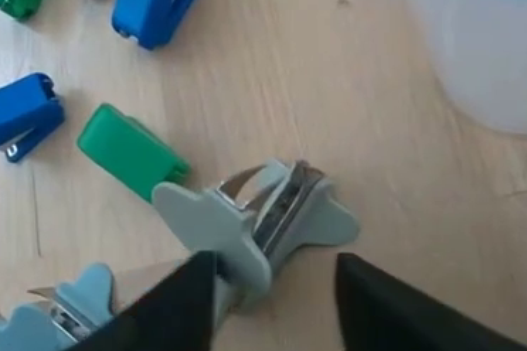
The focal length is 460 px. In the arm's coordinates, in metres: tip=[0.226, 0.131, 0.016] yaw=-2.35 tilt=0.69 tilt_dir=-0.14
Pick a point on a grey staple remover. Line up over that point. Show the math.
Grey staple remover: at (261, 218)
Where the gripper would land: (320, 276)
Error right in the image ~ -0.011 m
Error up in the image ~ 0.016 m
Image right, in the arm's axes = (cos(yaw), sin(yaw)) = (cos(-2.35), sin(-2.35)) = (-0.703, -0.711)
Image up, in the arm's axes = (-sin(yaw), cos(yaw)) = (0.711, -0.703)
Move = error right * image right + error up * image up = -0.011 * (-0.703, -0.711) + 0.016 * (0.711, -0.703) = (0.019, -0.003) m
Goal = tip + move = (0.226, 0.131) + (0.019, -0.003) = (0.245, 0.128) m
Length of the move = sqrt(0.019**2 + (-0.003)**2) = 0.019 m
Lined up before moving (within 0.02 m)? 0.019 < 0.02, so yes
